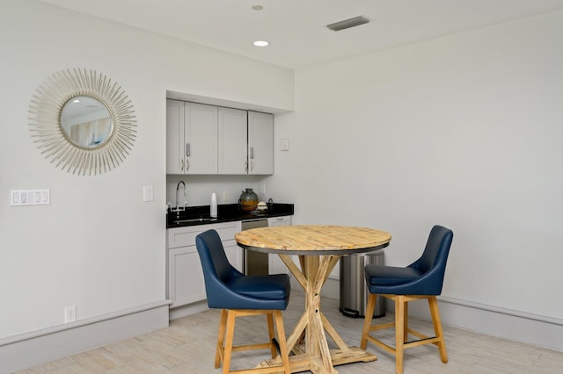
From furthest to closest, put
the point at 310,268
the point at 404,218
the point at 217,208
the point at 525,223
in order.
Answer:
the point at 217,208 → the point at 404,218 → the point at 525,223 → the point at 310,268

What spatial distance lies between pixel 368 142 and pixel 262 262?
5.60 feet

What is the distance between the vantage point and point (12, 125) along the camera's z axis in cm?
288

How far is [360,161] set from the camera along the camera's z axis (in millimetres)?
4438

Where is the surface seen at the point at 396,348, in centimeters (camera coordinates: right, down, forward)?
(76, 108, 282)

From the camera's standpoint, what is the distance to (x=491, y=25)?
3.54 metres

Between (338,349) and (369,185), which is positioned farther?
(369,185)

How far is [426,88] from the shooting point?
394 cm

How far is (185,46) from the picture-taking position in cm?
392

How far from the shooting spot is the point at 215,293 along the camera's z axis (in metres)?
2.55

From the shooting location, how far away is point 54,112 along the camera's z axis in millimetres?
3068

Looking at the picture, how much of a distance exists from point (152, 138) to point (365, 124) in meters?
2.12

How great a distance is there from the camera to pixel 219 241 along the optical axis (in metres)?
3.07

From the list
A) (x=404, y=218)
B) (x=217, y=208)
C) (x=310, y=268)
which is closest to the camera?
(x=310, y=268)

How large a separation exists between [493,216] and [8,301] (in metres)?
3.71

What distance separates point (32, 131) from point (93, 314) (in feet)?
4.75

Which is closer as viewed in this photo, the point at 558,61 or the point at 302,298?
the point at 558,61

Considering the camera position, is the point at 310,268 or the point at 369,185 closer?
the point at 310,268

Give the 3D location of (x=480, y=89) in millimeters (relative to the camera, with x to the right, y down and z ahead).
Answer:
(1693, -833, 3615)

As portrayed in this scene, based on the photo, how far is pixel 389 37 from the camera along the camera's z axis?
3820 millimetres

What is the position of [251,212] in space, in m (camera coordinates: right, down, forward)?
(-0.35, 0.29, 4.95)

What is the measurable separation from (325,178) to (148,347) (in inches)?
98.0

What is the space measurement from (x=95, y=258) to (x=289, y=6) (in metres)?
2.42
